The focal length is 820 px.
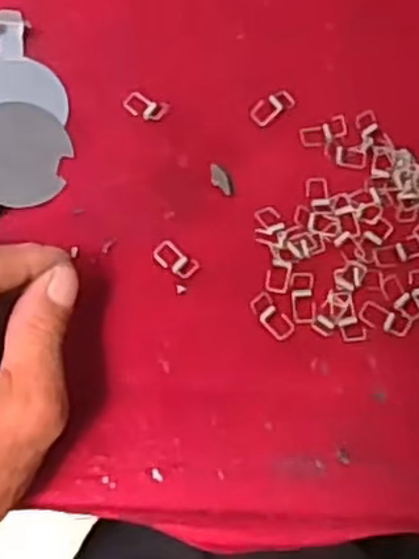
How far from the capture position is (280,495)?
1.247ft

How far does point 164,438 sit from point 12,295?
9.9 cm

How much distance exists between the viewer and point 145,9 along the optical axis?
448mm

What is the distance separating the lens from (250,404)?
388 millimetres

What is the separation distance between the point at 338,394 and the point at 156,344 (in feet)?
0.294

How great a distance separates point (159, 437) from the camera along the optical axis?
0.384 m

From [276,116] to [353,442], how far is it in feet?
0.564

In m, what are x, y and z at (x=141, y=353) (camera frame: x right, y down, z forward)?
(-0.033, 0.035, 0.394)

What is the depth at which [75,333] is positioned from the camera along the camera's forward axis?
39.5 centimetres

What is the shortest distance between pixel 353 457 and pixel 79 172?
0.642 feet

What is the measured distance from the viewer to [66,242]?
0.405 metres

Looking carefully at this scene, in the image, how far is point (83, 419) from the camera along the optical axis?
38.7 cm

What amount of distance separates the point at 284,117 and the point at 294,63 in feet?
0.114

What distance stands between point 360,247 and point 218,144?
0.090 metres

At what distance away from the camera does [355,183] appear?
16.61 inches

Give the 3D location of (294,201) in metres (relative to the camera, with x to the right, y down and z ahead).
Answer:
(0.044, -0.040, 0.418)

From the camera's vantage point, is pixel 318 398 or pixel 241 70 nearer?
pixel 318 398

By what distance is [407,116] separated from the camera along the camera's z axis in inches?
17.11

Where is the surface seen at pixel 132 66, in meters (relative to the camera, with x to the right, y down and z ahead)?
(-0.042, -0.116, 0.436)
